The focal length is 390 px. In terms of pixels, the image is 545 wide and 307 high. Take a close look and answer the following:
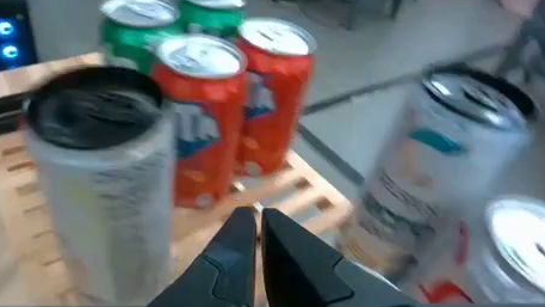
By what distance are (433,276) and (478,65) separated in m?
3.281

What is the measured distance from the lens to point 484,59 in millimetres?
3150

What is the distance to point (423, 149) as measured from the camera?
19.6 cm

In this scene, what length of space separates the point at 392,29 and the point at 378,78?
0.898m

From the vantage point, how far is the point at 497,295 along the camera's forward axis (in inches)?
6.51

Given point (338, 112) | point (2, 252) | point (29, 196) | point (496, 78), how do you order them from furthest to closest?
point (338, 112) → point (2, 252) → point (29, 196) → point (496, 78)

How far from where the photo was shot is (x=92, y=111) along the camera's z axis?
137 mm

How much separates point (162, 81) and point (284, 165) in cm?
16.2

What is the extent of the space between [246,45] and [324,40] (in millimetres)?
2851

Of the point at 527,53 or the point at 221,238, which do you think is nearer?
the point at 221,238

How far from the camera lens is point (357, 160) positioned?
1999mm

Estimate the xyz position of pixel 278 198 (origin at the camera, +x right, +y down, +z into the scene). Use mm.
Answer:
(4, 40, 341)

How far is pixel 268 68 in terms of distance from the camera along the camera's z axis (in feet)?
0.895

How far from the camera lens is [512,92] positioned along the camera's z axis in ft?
0.664

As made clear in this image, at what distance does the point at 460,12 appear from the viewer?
3.863 m

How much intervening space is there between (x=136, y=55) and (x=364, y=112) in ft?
7.106

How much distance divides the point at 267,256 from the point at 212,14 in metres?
0.259

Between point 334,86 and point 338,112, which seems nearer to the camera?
point 338,112

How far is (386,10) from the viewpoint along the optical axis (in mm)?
3553

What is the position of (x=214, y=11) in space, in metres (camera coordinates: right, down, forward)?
(-0.047, -0.113, 0.309)

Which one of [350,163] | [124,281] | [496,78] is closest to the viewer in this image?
[124,281]

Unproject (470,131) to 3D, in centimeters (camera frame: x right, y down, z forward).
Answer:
(8.7, -0.9, 18.1)

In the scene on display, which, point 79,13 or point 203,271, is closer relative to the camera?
point 203,271
